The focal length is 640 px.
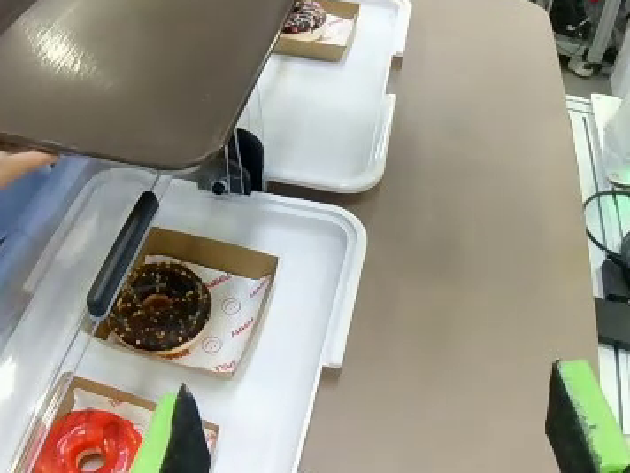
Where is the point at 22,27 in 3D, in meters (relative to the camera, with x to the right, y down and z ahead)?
(-0.267, -0.187, 0.519)

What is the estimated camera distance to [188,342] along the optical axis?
1.764ft

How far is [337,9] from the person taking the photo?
926 mm

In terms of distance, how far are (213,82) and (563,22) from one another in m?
2.56

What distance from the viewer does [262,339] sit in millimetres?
566

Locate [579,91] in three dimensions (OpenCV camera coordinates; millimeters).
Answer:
(1097, -591, 2454)

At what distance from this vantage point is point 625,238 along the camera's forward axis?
85.7cm

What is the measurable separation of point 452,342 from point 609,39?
2.47 meters

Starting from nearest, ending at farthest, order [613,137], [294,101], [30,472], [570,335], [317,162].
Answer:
[30,472]
[570,335]
[317,162]
[294,101]
[613,137]

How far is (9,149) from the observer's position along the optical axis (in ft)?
1.32

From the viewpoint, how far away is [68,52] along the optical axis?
0.49 metres

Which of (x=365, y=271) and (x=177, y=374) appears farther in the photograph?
(x=365, y=271)

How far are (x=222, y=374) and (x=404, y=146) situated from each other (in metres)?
0.37

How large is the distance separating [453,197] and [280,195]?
0.19 m

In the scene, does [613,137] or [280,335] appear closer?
[280,335]

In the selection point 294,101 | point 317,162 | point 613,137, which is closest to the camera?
point 317,162

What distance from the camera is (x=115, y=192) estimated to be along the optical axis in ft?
2.18

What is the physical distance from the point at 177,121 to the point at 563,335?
410 millimetres

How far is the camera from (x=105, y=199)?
65.8cm

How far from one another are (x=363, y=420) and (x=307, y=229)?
20.7cm

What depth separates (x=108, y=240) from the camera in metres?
0.62

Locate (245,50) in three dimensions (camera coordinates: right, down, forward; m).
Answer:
(-0.056, -0.147, 0.494)

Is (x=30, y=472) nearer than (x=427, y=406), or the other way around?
(x=30, y=472)
